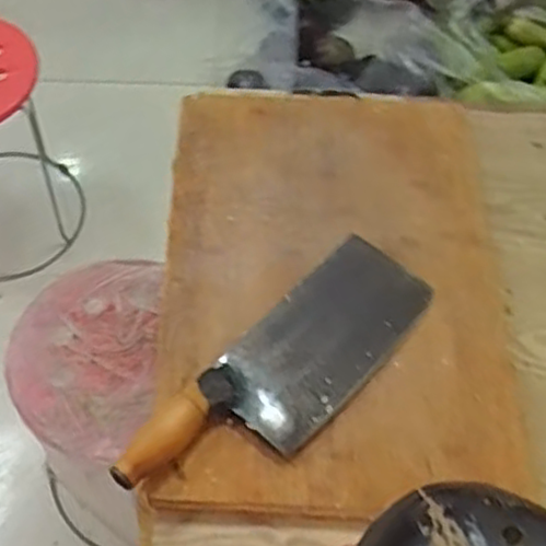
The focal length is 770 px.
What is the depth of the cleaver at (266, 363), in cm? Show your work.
Edges: (131, 488), (387, 254)
Real span ~ 29.8 cm
Apparent span = sqrt((387 - 131)**2 + (488 - 254)**2) = 347 px
Depth = focal length * real span / apparent span = 770 * 29.8 / 347 = 66.1 cm
